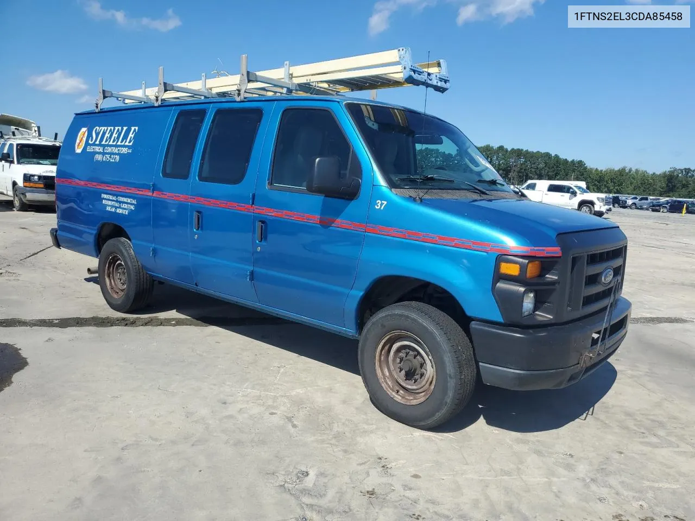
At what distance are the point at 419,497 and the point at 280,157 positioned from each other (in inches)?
109

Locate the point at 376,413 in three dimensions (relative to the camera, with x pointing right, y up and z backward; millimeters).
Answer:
(211, -1134, -4055)

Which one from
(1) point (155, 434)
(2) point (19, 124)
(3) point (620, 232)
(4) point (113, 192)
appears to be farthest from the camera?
(2) point (19, 124)

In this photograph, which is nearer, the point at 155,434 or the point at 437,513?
the point at 437,513

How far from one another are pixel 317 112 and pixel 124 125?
9.23 ft

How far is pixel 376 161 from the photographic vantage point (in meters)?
3.95

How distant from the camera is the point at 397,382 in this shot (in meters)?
3.94

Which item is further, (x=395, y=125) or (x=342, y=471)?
(x=395, y=125)

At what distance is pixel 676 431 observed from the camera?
4.04m

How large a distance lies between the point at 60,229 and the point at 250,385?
4.00 m

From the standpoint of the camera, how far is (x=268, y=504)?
2902 mm

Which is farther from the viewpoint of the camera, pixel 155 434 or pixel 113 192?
pixel 113 192

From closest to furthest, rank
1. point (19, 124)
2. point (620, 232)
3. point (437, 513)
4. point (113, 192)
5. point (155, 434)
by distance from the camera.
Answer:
1. point (437, 513)
2. point (155, 434)
3. point (620, 232)
4. point (113, 192)
5. point (19, 124)

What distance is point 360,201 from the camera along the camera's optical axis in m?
3.93

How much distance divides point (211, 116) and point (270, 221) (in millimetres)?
1378

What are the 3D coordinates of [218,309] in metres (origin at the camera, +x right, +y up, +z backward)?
(-1.56, -0.60, -6.65)

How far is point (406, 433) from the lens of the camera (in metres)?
3.77

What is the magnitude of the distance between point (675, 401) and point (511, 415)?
1547 millimetres

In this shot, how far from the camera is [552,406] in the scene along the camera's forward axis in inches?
173

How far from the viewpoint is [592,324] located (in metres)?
3.64

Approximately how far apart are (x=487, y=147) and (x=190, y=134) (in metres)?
76.0

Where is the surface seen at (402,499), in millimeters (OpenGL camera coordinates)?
(300, -1312, -3014)

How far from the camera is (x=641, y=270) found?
11.1 m
